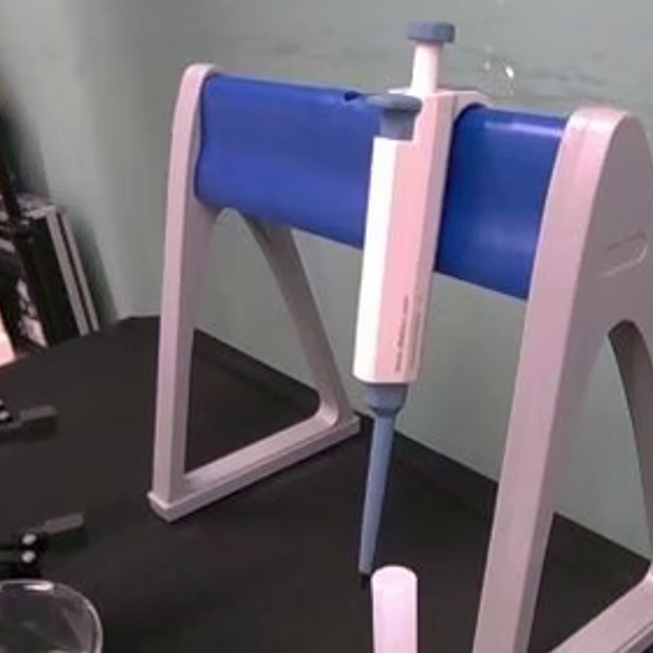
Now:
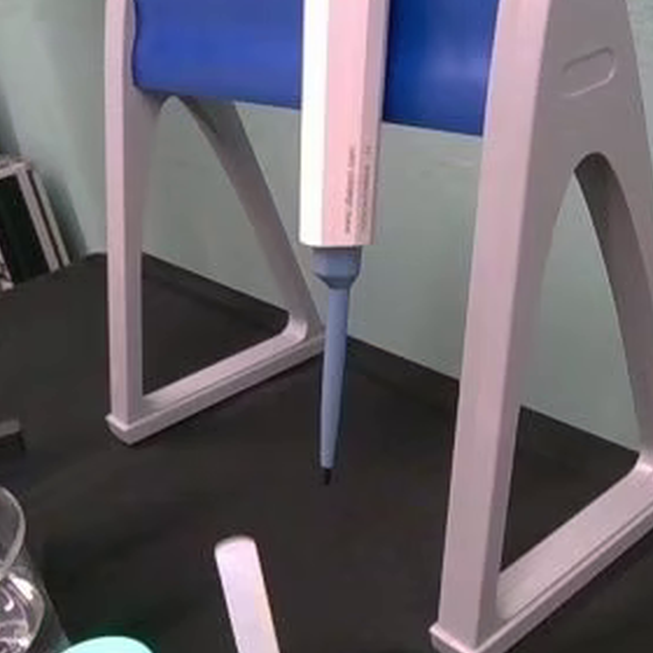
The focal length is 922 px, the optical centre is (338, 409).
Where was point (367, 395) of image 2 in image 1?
[397, 487]
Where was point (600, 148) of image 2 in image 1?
[631, 317]
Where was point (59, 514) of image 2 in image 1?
[103, 589]
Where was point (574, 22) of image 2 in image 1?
[614, 214]
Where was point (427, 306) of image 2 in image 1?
[445, 376]
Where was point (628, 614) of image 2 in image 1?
out of view
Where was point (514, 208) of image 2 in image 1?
[552, 371]
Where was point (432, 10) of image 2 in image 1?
[485, 184]
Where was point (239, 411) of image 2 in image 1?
[272, 493]
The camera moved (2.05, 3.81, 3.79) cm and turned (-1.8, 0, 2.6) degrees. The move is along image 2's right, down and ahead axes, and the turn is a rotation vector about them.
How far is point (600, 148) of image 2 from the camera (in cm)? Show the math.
Same point in image 1: (631, 317)
Lens distortion: small
Without the rotation = (631, 317) rotated by (1.8, 0, -2.6) degrees = (627, 274)
Disparity in y = 274 - 148 = 126 px
Pixels from centre = 274 - 409 = -135 px
Depth = (focal length * move down - pixels from centre * move ahead) / disparity = (922 * 3.81 - (-135) * 3.79) / 126 = (3512.82 - (-511.65)) / 126 = 4024.47 / 126 = 31.9 cm
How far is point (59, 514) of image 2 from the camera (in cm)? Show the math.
Same point in image 1: (103, 589)
Lens distortion: small
Without the rotation = (103, 589) rotated by (1.8, 0, -2.6) degrees = (112, 569)
Disparity in y = 569 - 514 = 55 px
Pixels from centre = 569 - 409 = 160 px
Depth = (focal length * move down - pixels from centre * move ahead) / disparity = (922 * 3.81 - 160 * 3.79) / 55 = (3512.82 - 606.4) / 55 = 2906.42 / 55 = 52.8 cm
